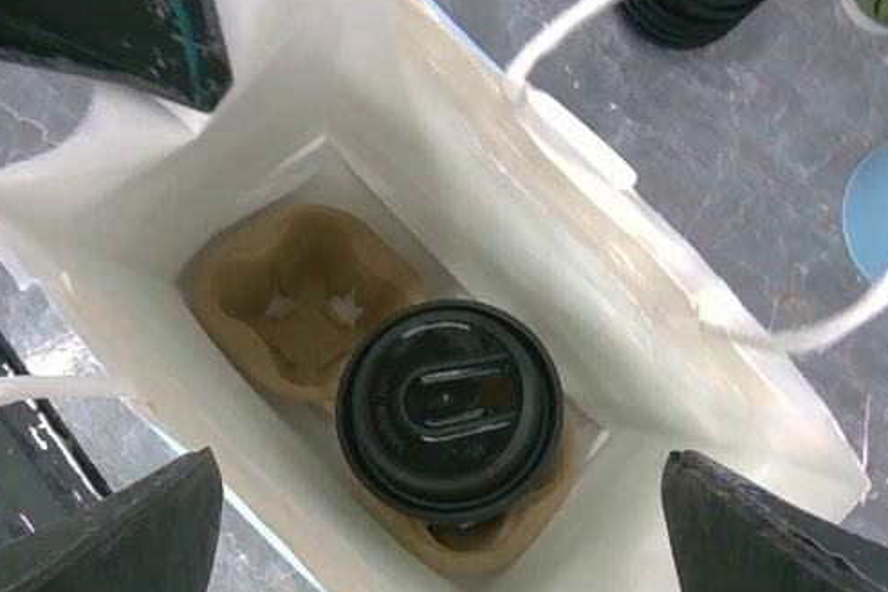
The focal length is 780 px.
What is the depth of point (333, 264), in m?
0.393
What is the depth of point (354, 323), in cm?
40.4
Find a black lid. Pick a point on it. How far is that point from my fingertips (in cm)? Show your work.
Where the fingertips would meet: at (440, 467), depth ≈ 15.0 cm
Black lid: at (450, 403), depth ≈ 29.9 cm
Ahead = object depth − fingertip depth = 29.9 − 15.0 = 14.9 cm
Right of the fingertips ≈ 0.2 cm
Down from the fingertips ≈ -0.8 cm
Straight-line distance = √(ahead² + right² + down²) = √(14.9² + 0.2² + (-0.8)²) = 14.9 cm
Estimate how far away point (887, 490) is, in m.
0.498
